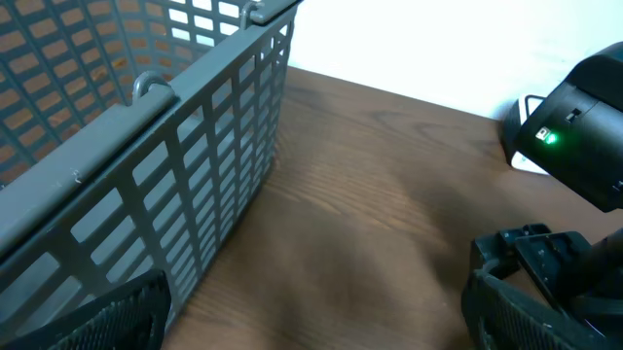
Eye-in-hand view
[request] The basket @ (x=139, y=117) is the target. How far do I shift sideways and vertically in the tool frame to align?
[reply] 6.8 centimetres to the left / 3.9 centimetres up
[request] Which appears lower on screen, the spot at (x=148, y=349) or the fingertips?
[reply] the spot at (x=148, y=349)
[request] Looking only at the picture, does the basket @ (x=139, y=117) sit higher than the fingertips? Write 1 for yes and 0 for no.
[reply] 1
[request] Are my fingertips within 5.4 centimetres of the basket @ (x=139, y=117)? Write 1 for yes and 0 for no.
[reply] 0
